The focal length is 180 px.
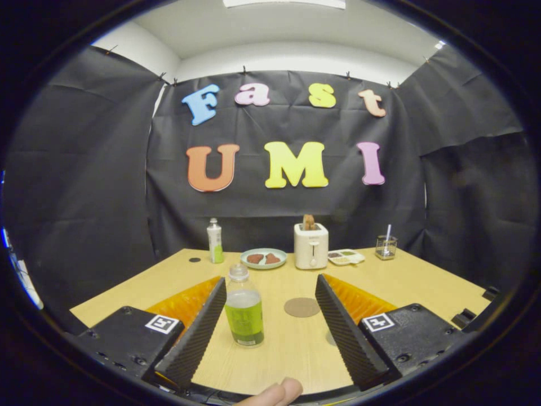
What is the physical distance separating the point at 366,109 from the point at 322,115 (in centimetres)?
35.5

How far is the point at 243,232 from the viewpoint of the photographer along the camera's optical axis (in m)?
0.938

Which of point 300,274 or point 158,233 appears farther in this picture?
point 158,233

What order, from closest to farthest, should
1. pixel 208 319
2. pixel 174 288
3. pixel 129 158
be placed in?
1. pixel 208 319
2. pixel 174 288
3. pixel 129 158

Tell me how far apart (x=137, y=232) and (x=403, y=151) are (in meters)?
1.727

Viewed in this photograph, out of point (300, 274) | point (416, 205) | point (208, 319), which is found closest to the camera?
point (208, 319)

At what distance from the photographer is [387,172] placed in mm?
941

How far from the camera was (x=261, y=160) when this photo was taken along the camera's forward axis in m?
0.973

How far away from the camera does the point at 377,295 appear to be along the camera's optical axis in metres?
0.367

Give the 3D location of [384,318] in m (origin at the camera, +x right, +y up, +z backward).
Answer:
(0.059, -0.069, -0.060)

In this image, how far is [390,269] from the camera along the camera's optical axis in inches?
20.47

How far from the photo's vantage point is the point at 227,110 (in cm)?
98.2

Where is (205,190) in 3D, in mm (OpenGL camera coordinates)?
(-357, 77, -954)

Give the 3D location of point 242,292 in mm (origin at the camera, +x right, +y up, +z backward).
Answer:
(-41, -144, -225)

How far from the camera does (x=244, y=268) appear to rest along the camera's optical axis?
0.247 metres

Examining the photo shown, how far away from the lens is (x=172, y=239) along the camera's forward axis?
0.931m

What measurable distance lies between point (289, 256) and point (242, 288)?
59.6cm

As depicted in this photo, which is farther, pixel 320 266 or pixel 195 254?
pixel 195 254

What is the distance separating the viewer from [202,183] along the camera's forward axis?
95.5cm

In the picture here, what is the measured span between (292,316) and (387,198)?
946 millimetres

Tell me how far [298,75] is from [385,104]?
68.9 centimetres

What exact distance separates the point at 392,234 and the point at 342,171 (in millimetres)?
549

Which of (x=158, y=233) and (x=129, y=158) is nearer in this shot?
(x=129, y=158)
